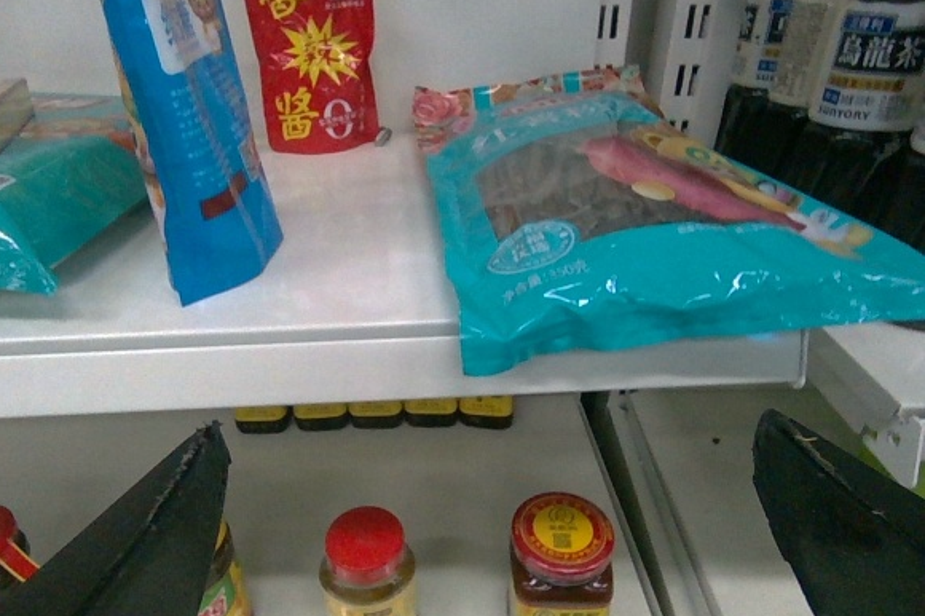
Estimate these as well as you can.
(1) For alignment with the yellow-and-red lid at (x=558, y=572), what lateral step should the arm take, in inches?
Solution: Taken left-right from the claw, the yellow-and-red lid at (x=558, y=572) is located 3.1 in right.
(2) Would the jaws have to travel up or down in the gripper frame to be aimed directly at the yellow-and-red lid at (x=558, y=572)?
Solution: In the tool frame, the vertical direction toward the yellow-and-red lid at (x=558, y=572) is down.
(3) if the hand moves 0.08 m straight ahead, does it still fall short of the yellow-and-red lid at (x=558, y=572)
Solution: yes
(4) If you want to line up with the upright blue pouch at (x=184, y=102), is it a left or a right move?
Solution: Relative to the gripper, the upright blue pouch at (x=184, y=102) is on the left.
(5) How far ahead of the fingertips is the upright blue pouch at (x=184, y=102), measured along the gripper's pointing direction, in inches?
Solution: The fingertips would draw level with the upright blue pouch at (x=184, y=102) after a forward move of 8.2 in.
